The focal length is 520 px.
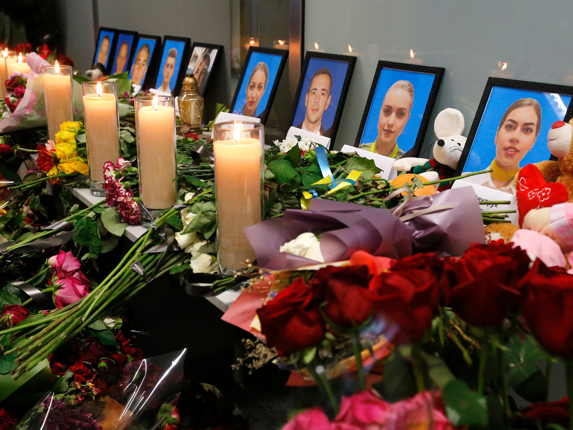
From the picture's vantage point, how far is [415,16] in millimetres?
1424

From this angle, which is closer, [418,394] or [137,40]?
[418,394]

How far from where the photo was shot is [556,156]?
972mm

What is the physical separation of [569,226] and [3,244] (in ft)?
3.23

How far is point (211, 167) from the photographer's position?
1023 mm

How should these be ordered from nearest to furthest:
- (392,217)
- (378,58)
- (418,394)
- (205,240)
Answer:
(418,394) → (392,217) → (205,240) → (378,58)

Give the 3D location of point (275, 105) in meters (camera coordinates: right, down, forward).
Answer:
(-0.05, -0.44, 2.09)

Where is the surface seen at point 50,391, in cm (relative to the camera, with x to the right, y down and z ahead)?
(-40, 30, 88)

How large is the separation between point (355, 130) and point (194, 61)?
1.17 m

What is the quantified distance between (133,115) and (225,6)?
950 millimetres

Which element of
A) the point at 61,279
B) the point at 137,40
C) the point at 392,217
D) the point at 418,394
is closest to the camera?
the point at 418,394

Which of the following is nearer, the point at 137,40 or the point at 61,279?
the point at 61,279

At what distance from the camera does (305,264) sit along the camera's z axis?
0.60 m

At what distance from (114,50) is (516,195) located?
303 cm

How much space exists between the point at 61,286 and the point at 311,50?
1.24 meters

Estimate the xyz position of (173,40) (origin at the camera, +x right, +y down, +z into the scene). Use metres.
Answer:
(-0.58, -0.90, 2.68)

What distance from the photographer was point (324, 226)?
677mm

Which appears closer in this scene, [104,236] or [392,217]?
[392,217]

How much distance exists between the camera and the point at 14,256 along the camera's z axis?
101cm

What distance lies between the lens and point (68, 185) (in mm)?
1286

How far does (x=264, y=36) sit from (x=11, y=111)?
98 centimetres

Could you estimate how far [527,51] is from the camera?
1166mm

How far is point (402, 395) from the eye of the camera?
1.48ft
